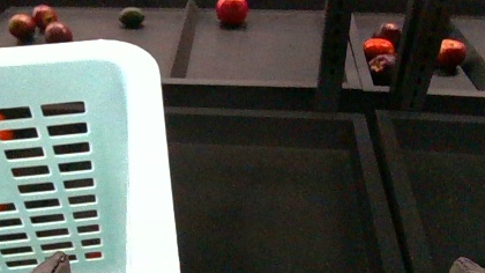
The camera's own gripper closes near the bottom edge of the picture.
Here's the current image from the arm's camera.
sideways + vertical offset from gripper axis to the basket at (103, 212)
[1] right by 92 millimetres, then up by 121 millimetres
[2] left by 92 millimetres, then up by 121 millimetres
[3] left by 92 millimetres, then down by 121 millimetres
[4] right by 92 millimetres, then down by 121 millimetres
[3] left by 92 millimetres, then down by 121 millimetres
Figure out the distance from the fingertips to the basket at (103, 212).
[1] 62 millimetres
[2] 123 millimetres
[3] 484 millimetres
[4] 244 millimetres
[4] 244 millimetres
